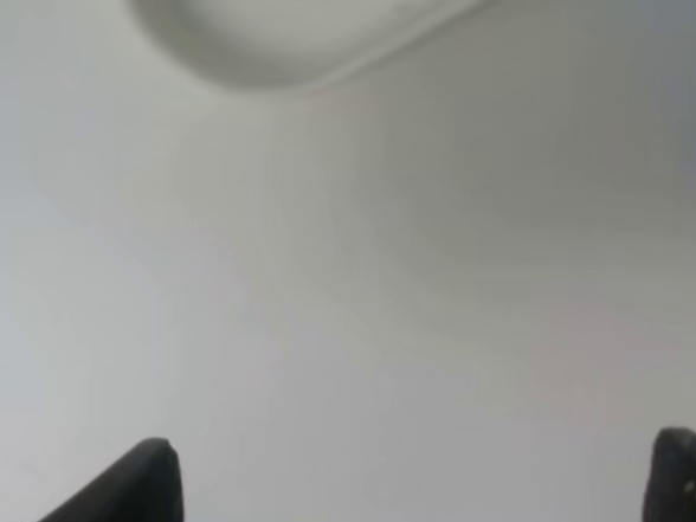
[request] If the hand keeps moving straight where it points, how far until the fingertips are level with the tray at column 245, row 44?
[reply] 67 mm
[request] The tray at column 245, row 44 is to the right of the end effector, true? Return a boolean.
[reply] False
